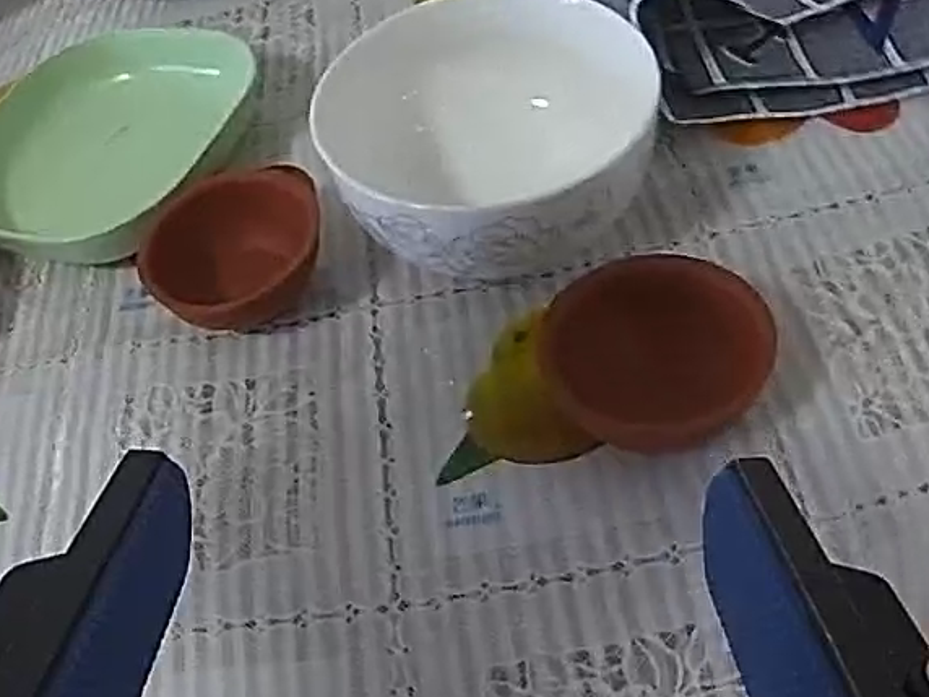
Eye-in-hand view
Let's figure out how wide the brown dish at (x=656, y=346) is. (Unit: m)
0.072 metres
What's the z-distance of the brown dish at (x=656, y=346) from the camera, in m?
0.303 metres
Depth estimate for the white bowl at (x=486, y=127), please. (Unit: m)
0.391 metres
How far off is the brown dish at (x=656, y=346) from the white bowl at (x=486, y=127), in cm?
12.5 centimetres
